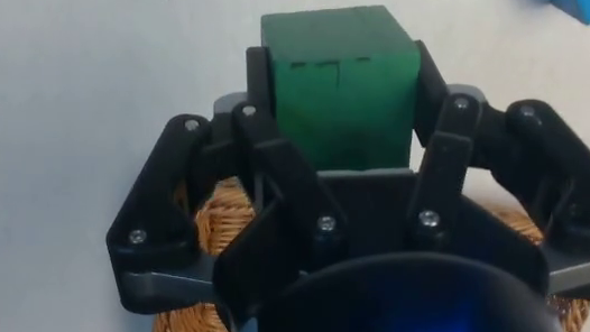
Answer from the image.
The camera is 16.9 in above the table.
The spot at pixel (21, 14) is 0.0 in above the table.
